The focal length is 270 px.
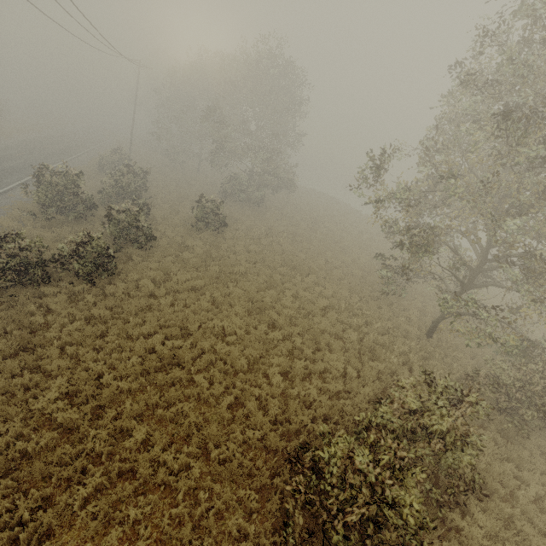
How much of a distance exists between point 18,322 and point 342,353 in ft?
40.1

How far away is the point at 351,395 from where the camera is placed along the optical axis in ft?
32.1

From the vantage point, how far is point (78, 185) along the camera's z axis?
1633cm

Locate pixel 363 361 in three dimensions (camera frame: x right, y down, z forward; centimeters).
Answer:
(394, 387, 1195)

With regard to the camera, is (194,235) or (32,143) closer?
(194,235)

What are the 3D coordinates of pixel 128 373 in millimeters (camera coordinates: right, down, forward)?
(-4602, 3190, 8688)

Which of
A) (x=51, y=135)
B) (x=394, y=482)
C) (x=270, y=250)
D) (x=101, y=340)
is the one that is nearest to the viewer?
(x=394, y=482)

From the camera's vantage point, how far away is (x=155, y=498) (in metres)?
6.18

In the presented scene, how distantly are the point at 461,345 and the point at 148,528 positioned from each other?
49.9 ft

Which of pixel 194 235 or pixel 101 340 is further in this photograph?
pixel 194 235

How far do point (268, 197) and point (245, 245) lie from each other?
60.2 feet

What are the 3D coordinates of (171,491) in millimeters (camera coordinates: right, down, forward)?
(-2440, 5238, 6535)

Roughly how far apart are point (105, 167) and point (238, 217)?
18487 mm

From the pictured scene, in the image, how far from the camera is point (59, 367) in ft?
27.4

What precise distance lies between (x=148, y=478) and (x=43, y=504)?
2060 millimetres

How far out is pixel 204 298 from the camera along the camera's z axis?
1307cm

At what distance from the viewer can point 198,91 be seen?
32.3 m

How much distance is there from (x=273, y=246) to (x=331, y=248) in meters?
5.57

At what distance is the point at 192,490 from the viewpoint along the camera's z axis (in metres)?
6.59

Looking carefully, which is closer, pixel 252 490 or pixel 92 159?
pixel 252 490

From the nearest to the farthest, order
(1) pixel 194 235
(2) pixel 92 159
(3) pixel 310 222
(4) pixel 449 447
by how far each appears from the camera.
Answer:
(4) pixel 449 447 < (1) pixel 194 235 < (3) pixel 310 222 < (2) pixel 92 159

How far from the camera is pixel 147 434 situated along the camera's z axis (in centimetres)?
755
